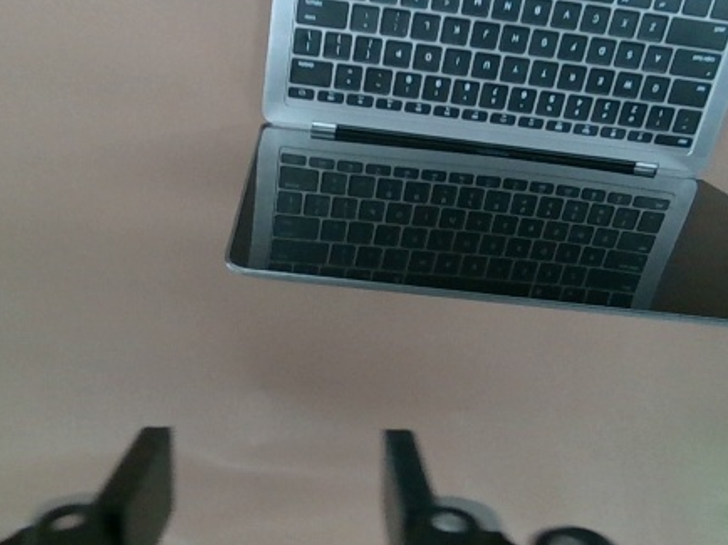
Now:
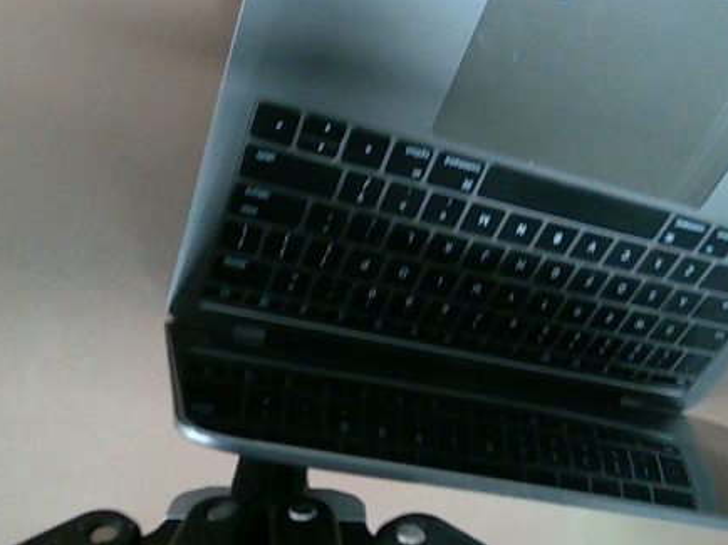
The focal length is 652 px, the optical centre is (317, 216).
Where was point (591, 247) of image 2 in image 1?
[566, 15]
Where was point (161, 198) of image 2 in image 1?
[250, 21]
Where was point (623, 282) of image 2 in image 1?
[601, 45]
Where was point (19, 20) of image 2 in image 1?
out of view
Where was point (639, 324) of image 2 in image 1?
[628, 84]
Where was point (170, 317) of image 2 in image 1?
[265, 117]
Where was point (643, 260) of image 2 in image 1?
[611, 22]
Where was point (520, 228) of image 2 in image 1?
[507, 5]
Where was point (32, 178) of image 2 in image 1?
[165, 17]
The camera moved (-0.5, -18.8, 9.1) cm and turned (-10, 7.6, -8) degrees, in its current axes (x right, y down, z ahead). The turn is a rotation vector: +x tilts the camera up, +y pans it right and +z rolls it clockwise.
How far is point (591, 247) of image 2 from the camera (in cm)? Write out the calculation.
Match in image 1: (566, 15)
Lens distortion: small
With the camera's turn undone = (566, 15) rotated by (10, -7.6, 8) degrees = (518, -73)
Parallax in y = -73 - 247 = -320 px
Pixels from centre = -73 - 216 = -289 px
Depth = (focal length * move down - pixels from centre * move ahead) / parallax = (652 * (-18.8) - (-289) * 9.1) / (-320) = (-12257.6 - (-2629.9)) / (-320) = -9627.7 / (-320) = 30.1 cm
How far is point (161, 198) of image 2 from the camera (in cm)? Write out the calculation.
Match in image 1: (250, 21)
Lens distortion: small
With the camera's turn undone = (250, 21) rotated by (10, -7.6, 8) degrees = (192, -132)
Parallax in y = -132 - 198 = -330 px
Pixels from centre = -132 - 216 = -348 px
Depth = (focal length * move down - pixels from centre * move ahead) / parallax = (652 * (-18.8) - (-348) * 9.1) / (-330) = (-12257.6 - (-3166.8)) / (-330) = -9090.8 / (-330) = 27.5 cm
